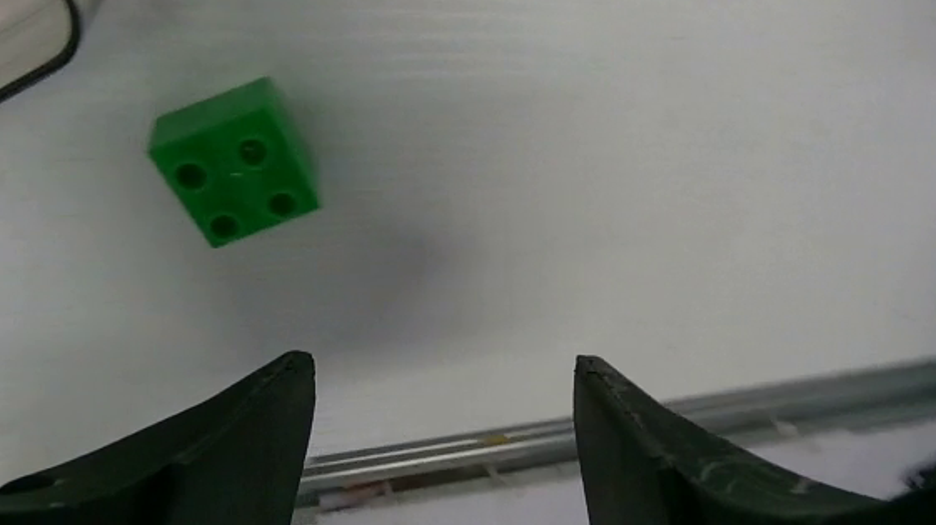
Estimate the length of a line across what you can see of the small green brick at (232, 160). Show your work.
True size ≈ 3.4 cm
Edges: (209, 99), (258, 230)
Apparent size = √((258 − 209)² + (230 − 99)²) = 140 px
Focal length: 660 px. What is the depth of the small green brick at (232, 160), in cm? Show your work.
Distance from the camera = focal length × true size / apparent size = 660 × 3.4 / 140 = 16.0 cm
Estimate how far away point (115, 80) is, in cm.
15.9
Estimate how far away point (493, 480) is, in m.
0.309
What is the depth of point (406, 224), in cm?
20.6
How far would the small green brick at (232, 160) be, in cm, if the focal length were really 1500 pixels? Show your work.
Distance from the camera = focal length × true size / apparent size = 1500 × 3.4 / 140 = 36.4 cm
